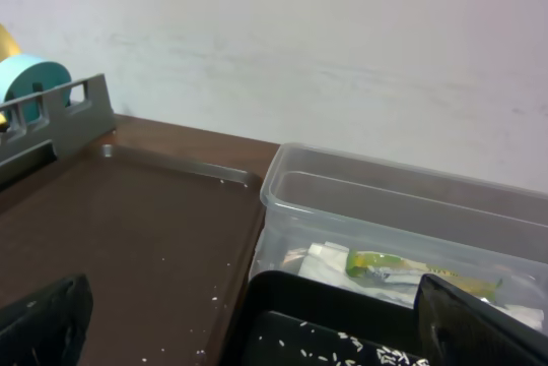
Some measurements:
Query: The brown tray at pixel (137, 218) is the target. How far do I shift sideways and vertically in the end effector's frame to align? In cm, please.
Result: left 13.2; down 12.9
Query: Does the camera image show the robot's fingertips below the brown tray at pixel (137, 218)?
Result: yes
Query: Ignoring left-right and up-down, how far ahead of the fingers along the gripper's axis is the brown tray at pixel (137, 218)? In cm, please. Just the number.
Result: 26.2
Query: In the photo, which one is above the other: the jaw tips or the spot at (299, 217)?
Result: the spot at (299, 217)
